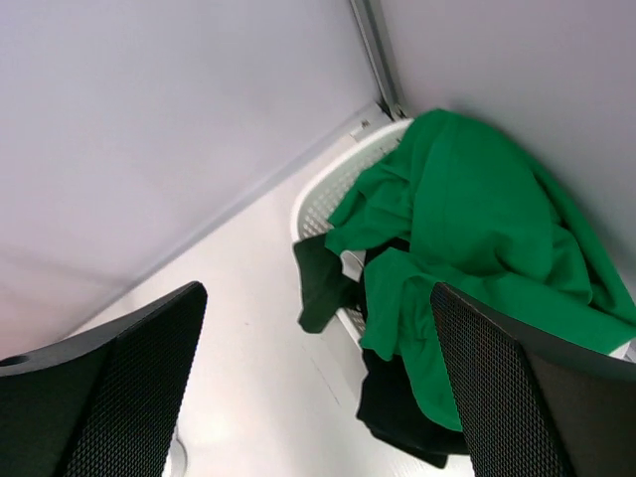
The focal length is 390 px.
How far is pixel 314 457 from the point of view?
0.478m

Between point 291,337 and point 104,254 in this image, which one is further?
point 104,254

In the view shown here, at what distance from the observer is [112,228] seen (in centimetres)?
56.4

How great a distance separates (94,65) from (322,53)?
267 millimetres

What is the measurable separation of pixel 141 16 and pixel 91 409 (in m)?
0.408

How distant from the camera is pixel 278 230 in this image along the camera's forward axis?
1.980 ft

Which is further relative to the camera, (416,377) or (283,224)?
(283,224)

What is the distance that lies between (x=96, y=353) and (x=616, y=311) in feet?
1.150

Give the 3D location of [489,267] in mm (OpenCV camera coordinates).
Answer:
(149, 24, 345)

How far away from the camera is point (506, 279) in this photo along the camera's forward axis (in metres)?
0.315

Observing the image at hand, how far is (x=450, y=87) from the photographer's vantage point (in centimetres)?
43.7

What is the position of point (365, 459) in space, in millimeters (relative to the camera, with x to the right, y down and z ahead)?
(51, 259, 457)

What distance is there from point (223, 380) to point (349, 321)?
244 millimetres

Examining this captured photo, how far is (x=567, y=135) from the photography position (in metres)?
0.298

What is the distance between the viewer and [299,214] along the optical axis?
494 millimetres

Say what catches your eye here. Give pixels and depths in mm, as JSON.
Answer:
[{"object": "green t-shirt", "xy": [477, 219], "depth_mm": 340}, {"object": "white basket", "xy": [327, 194], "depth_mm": 521}]

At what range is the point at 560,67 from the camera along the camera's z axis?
0.258m

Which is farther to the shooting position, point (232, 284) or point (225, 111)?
point (232, 284)
